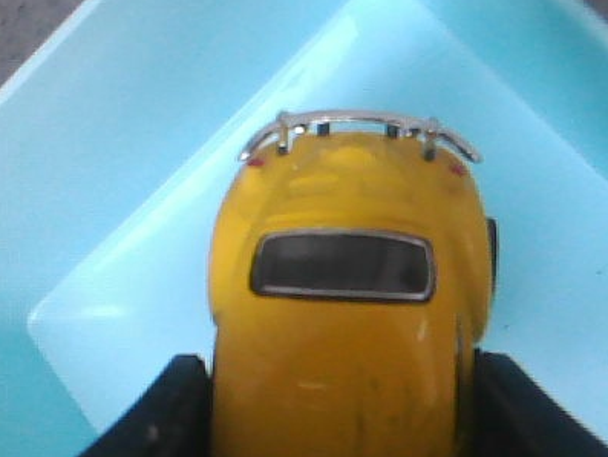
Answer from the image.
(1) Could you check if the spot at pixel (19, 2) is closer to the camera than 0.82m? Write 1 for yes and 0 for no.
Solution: 1
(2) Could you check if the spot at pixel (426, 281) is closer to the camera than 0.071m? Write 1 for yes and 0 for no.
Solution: 0
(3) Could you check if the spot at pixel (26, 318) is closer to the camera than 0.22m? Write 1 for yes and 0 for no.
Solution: 0
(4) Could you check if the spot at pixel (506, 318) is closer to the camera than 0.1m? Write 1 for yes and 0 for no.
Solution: 0
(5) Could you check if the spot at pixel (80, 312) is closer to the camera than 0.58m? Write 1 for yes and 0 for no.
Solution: 1
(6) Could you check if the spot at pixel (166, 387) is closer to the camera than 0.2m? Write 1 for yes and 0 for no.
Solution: 1
